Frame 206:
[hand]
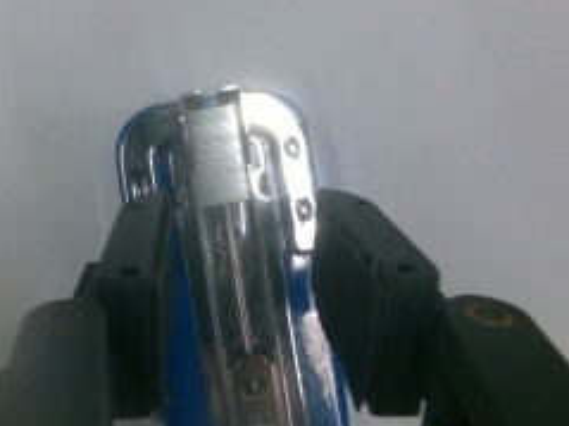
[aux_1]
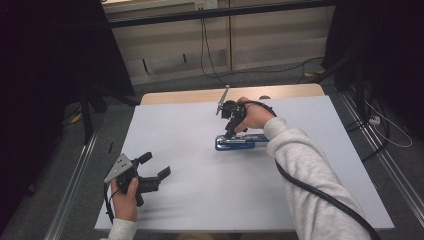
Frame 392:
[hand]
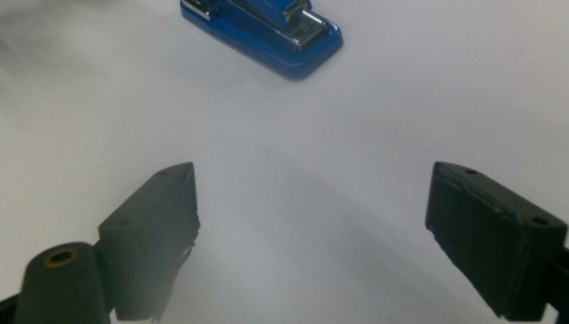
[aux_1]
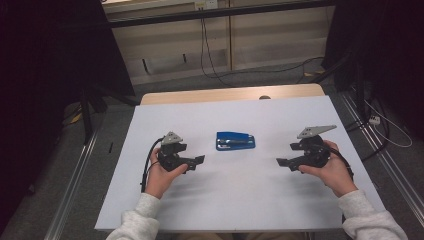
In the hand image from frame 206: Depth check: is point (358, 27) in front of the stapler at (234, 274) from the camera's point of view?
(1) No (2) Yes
(1) No
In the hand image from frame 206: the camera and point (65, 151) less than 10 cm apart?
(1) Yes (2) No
(2) No
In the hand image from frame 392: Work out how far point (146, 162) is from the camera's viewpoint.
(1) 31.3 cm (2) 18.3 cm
(2) 18.3 cm
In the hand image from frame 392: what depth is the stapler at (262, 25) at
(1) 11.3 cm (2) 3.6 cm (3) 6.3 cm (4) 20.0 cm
(4) 20.0 cm
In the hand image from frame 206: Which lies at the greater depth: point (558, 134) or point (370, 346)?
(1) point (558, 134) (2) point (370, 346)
(1) point (558, 134)
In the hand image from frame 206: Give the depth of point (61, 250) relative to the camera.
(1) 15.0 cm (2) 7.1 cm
(1) 15.0 cm
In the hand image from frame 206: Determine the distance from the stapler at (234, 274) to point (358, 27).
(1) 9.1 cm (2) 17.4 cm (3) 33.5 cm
(1) 9.1 cm
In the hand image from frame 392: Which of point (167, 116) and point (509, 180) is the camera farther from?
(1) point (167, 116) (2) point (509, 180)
(1) point (167, 116)
